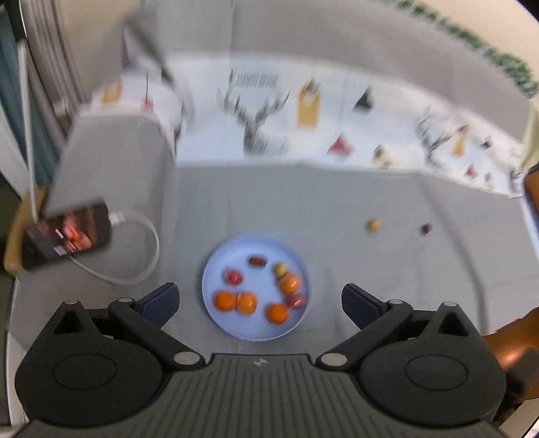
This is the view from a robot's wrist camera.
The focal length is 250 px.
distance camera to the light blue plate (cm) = 47.6
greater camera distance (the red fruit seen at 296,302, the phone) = red fruit
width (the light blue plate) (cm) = 19.7
